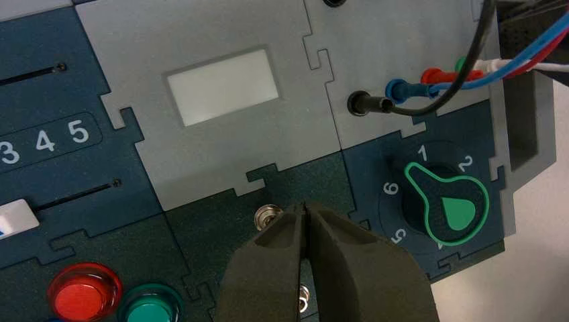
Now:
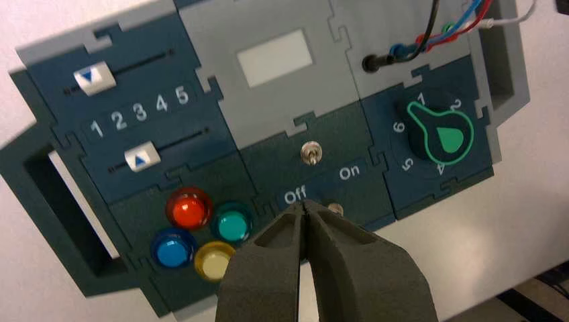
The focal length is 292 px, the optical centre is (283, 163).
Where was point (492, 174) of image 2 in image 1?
[502, 250]
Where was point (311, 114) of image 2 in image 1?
[271, 167]
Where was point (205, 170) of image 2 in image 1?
[113, 238]
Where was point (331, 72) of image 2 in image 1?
[303, 111]
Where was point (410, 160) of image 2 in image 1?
[402, 231]
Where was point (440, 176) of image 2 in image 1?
[438, 251]
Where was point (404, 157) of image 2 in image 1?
[395, 228]
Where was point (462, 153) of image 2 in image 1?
[472, 231]
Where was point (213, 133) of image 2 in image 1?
[126, 187]
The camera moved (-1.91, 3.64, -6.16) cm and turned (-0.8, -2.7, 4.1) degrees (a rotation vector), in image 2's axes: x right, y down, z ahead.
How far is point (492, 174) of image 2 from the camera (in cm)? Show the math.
Same point in image 1: (502, 250)
Lens distortion: small
Without the rotation = (502, 250) rotated by (0.8, 2.7, -4.1) degrees = (529, 232)
Parallax in y = 232 - 174 = 58 px
Pixels from centre = 232 - 163 = 69 px
Depth = (focal length * move down - pixels from centre * move ahead) / parallax = (292 * 3.64 - 69 * (-6.16)) / 58 = (1062.88 - (-425.04)) / 58 = 1487.92 / 58 = 25.7 cm
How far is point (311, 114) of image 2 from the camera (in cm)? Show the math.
Same point in image 1: (271, 167)
Lens distortion: small
Without the rotation = (271, 167) rotated by (0.8, 2.7, -4.1) degrees = (285, 163)
Parallax in y = 163 - 114 = 49 px
Pixels from centre = 163 - 163 = 0 px
Depth = (focal length * move down - pixels from centre * move ahead) / parallax = (292 * 3.64 - 0 * (-6.16)) / 49 = (1062.88 - 0) / 49 = 1062.88 / 49 = 21.7 cm
